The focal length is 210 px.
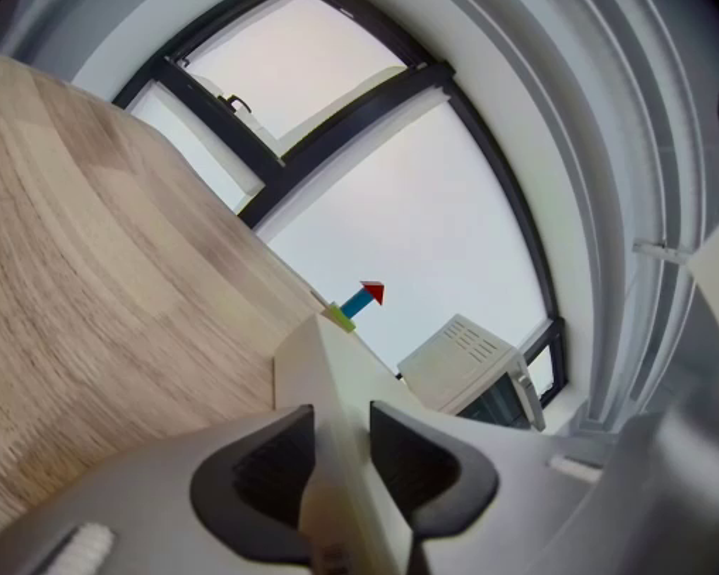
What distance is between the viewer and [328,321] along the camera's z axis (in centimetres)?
17.3

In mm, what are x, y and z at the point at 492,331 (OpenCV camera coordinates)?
(781, 244, 1145)

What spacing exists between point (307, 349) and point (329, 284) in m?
0.749

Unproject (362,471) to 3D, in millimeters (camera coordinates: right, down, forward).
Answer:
(3, 84, 78)

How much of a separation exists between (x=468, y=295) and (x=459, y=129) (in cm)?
80.2

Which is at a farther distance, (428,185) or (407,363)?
(428,185)

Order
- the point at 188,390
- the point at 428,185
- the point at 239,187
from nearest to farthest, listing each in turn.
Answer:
the point at 188,390 < the point at 239,187 < the point at 428,185

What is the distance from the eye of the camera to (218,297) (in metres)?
0.171

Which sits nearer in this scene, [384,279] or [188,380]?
[188,380]

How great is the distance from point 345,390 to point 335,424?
0.024m

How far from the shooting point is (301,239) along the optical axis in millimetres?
824

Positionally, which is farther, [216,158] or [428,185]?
[428,185]

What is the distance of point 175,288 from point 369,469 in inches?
6.92

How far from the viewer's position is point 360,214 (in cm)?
84.8

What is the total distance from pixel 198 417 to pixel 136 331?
58 millimetres

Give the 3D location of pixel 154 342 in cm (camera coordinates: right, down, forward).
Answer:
(-11.2, 2.9, 8.4)

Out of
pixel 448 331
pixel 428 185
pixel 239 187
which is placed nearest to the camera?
pixel 448 331

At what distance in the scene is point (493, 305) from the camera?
1101mm

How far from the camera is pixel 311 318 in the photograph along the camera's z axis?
16.0 cm

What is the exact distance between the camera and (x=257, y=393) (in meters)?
0.129

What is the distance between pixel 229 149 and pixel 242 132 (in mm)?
78

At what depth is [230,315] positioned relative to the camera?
0.169 meters

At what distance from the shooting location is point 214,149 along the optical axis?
62.1 centimetres
